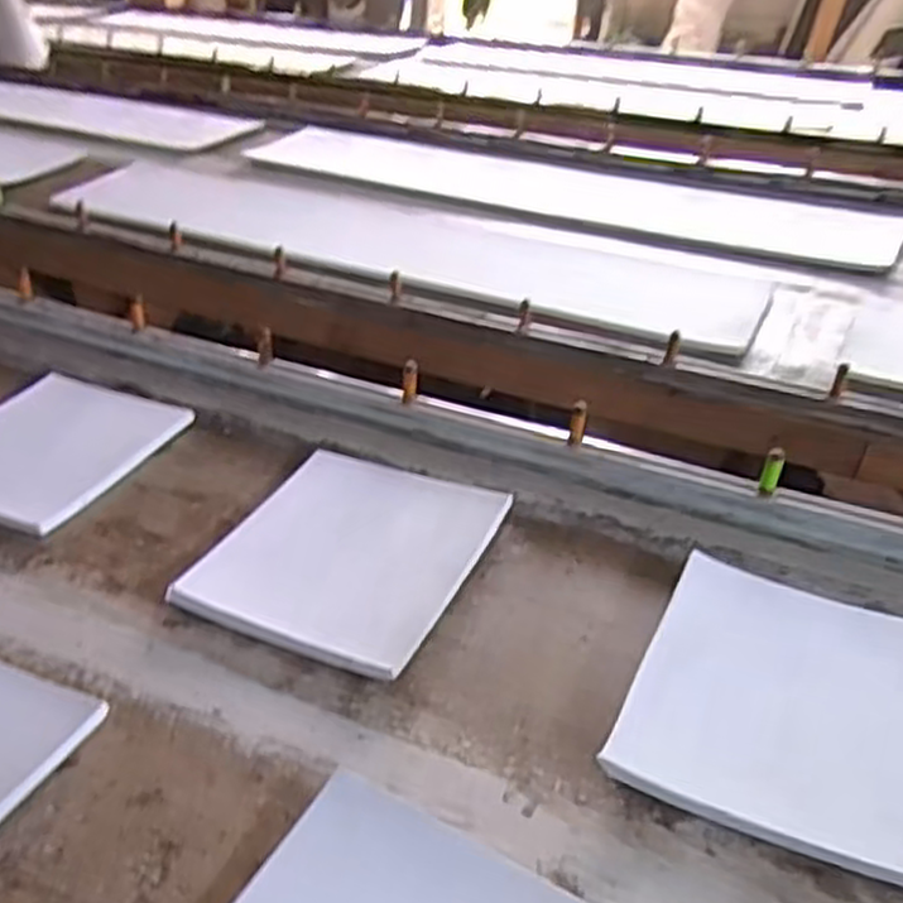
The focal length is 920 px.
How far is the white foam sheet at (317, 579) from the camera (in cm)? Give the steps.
Endpoints: (167, 600), (511, 496)
Real size ≈ 32.9 cm
Apparent size = √((511 - 167)² + (600 - 496)²) = 359 px
Depth = focal length × real size / apparent size = 920 × 32.9 / 359 = 84.3 cm
